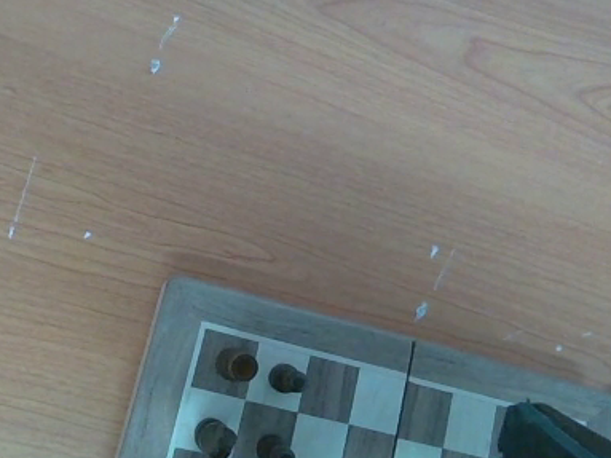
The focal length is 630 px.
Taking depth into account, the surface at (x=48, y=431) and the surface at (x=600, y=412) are 0.323 meters apart.
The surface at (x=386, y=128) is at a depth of 0.404 meters.
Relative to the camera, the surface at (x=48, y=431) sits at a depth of 0.313 meters.
